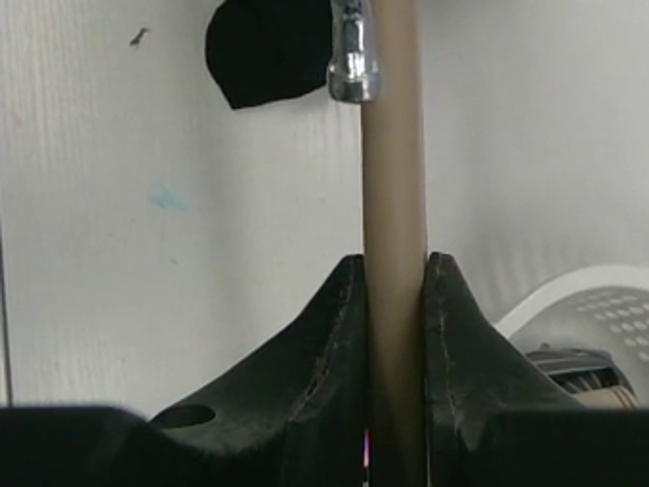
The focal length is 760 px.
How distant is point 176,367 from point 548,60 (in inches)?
10.24

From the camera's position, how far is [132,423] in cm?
3.6

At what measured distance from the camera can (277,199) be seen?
15.71 inches

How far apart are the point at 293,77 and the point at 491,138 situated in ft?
0.374

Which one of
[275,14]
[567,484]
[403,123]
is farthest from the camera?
[275,14]

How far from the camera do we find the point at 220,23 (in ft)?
1.259

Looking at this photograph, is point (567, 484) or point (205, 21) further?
point (205, 21)

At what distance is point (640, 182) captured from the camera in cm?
41.7

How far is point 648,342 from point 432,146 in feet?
0.505

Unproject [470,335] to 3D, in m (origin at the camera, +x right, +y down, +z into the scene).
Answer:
(0.019, 0.012, 0.099)

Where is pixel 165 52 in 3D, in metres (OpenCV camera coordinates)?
(-0.082, -0.099, 0.396)

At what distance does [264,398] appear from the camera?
0.271ft

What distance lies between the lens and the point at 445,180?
407mm

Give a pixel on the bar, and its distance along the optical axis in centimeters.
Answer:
(394, 94), 12.5 centimeters

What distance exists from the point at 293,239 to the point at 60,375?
0.420 feet

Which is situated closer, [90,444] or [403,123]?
[90,444]

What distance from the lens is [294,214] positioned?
40.0 centimetres

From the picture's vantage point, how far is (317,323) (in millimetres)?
107
